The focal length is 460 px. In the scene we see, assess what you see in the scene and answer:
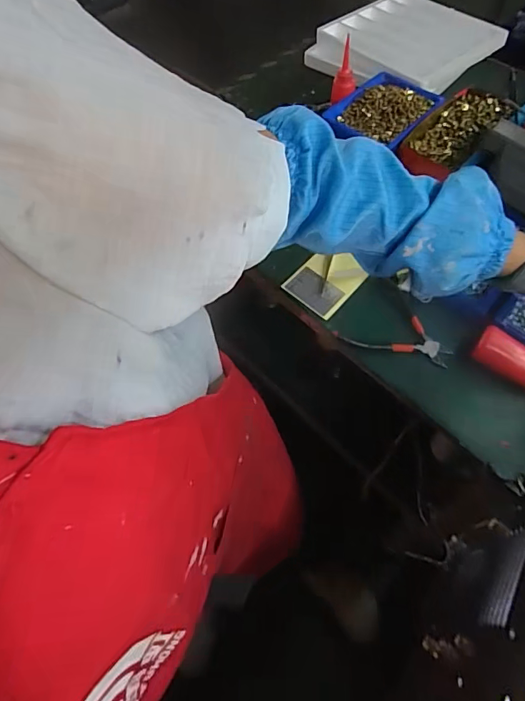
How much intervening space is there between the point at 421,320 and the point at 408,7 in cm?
87.6

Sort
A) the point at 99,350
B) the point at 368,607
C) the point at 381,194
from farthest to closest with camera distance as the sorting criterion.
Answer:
the point at 368,607
the point at 381,194
the point at 99,350

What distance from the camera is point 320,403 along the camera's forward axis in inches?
43.18

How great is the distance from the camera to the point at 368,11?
0.931 metres

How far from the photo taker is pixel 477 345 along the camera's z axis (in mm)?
584

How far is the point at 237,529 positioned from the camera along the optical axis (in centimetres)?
46.1

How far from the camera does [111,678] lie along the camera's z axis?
25.2cm

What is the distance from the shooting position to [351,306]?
661 millimetres

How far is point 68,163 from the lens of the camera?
143 millimetres

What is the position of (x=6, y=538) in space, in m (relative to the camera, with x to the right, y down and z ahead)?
(-0.080, 0.054, 0.168)

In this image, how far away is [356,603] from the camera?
1180 mm

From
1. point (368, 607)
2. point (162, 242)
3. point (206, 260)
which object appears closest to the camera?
point (162, 242)

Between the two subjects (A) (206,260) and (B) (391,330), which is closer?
(A) (206,260)

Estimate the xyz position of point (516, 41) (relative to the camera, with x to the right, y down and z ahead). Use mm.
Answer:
(1070, -1282, 1591)

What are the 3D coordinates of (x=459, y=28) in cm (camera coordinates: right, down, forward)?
(45.6, -73.5, 87.3)

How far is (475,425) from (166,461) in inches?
17.83

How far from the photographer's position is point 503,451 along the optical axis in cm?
55.5

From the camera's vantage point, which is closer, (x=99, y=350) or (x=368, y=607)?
(x=99, y=350)

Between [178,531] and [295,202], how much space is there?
0.681 feet

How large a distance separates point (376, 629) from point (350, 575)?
0.106 m

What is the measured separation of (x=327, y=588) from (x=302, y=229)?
1.079m

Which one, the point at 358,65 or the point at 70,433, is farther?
the point at 358,65

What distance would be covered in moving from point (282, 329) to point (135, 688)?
0.892 metres
